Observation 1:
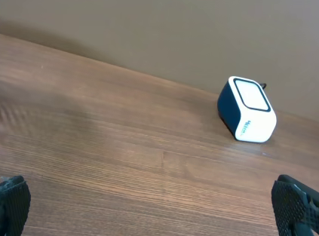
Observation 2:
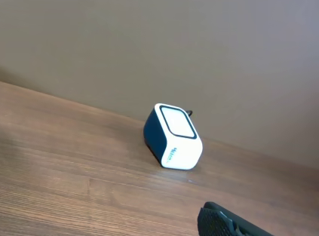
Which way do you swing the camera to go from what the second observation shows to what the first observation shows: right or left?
left
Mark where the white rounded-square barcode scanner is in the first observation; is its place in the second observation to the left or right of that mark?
left
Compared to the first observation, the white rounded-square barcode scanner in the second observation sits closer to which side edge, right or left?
left
